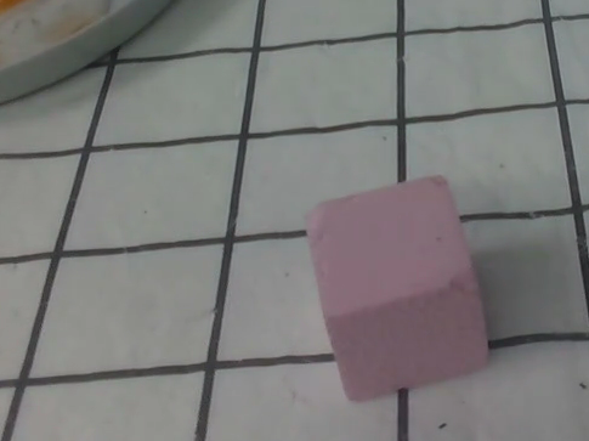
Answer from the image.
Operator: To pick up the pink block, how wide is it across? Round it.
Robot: To grasp the pink block, the gripper must open about 3 centimeters.
